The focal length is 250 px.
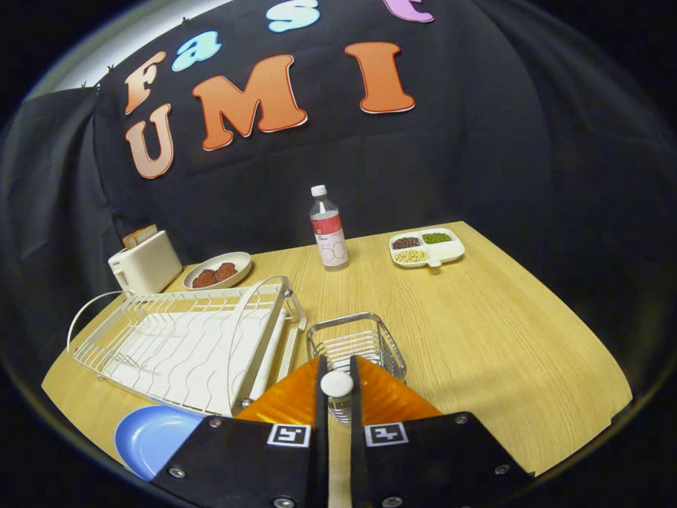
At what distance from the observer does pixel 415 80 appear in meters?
0.500

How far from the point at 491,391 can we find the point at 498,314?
131mm

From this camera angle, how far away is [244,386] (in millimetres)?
167

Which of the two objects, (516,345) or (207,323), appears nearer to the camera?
(516,345)

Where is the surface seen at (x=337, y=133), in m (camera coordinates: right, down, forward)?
(-0.001, -0.365, 0.595)

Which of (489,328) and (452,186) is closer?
(489,328)

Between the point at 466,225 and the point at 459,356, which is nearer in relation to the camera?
the point at 459,356

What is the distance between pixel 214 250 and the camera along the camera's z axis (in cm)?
80.0

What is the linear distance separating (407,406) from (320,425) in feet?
0.122

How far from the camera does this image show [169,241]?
0.641m

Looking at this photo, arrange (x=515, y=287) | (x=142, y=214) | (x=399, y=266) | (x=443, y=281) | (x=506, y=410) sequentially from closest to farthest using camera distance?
(x=506, y=410)
(x=515, y=287)
(x=443, y=281)
(x=399, y=266)
(x=142, y=214)

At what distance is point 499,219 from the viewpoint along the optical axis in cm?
65.1

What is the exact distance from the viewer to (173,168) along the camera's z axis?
673 millimetres

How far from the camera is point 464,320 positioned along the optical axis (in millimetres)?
282

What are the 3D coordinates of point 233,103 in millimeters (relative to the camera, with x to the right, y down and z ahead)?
(-304, -505, 562)

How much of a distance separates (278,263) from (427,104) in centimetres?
62.5

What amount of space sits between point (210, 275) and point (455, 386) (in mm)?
593

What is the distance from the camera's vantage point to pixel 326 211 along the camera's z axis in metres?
0.464

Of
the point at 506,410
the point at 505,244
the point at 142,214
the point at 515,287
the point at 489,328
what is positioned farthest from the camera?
the point at 142,214

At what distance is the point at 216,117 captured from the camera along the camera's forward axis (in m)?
0.585

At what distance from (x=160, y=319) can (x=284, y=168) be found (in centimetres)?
53.7

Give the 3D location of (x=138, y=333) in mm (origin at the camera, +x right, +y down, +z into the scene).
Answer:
(-414, 188, 374)

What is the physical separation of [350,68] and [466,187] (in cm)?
50.4
